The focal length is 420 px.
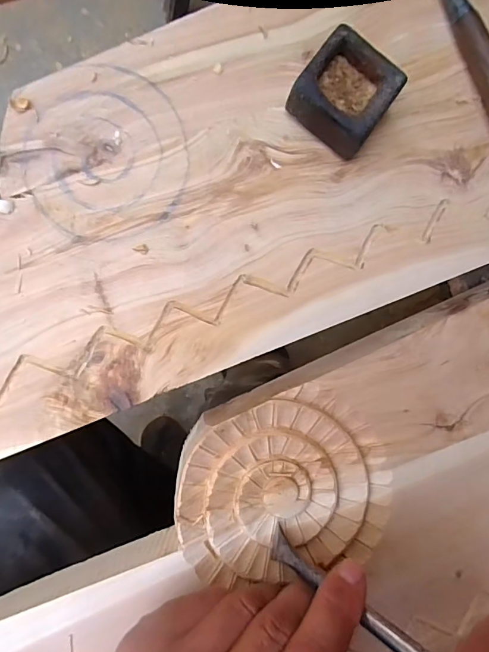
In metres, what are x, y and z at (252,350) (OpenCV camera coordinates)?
(0.005, 0.014, 0.237)

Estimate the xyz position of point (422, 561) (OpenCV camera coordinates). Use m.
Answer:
(0.105, 0.140, 0.247)

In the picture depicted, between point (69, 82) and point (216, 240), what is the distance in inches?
4.69

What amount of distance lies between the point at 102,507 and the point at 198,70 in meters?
0.390

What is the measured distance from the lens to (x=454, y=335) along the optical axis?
248mm

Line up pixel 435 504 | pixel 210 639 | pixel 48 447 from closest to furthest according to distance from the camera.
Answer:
pixel 210 639, pixel 435 504, pixel 48 447

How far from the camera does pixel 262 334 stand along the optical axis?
0.779 ft

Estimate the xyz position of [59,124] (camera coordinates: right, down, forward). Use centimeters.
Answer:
(-10.2, -11.1, 23.0)

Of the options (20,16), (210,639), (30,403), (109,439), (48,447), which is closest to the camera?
(210,639)

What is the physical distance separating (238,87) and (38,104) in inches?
4.37

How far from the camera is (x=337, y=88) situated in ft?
0.751

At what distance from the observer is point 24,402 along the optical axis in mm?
224

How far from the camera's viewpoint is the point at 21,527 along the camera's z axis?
1.182 ft

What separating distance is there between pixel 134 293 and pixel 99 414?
69mm

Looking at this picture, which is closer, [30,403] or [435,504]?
[30,403]

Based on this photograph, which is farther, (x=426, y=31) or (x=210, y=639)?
(x=426, y=31)

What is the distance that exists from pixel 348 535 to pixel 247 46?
290 mm

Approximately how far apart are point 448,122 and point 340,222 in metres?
0.092

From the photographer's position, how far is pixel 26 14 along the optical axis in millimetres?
762

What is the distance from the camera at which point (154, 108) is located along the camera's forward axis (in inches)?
9.25

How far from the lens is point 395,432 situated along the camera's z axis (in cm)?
24.4

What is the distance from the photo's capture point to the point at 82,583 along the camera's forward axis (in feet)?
0.763
